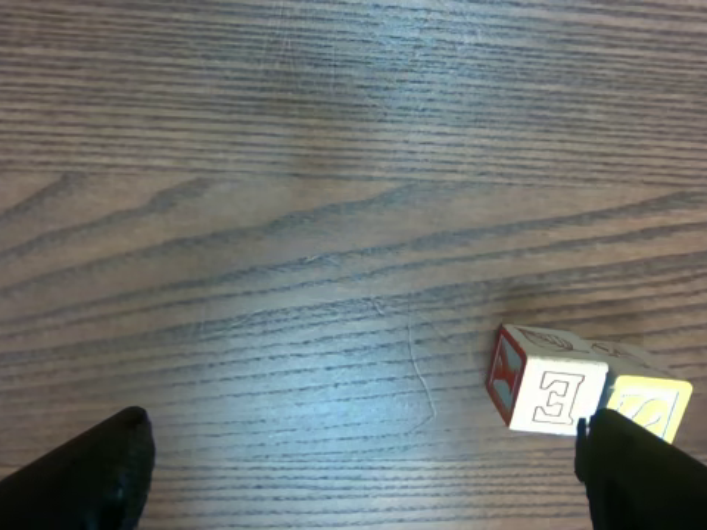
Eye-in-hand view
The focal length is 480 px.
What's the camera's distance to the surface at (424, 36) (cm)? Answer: roughly 16.0 cm
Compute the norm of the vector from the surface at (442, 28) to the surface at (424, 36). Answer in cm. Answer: roughly 0.6 cm
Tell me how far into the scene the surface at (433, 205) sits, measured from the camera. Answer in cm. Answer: roughly 17.7 cm
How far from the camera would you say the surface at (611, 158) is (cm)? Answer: roughly 17.4 cm
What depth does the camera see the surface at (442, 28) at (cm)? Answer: roughly 16.0 cm
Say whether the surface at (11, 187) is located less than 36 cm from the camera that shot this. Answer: yes
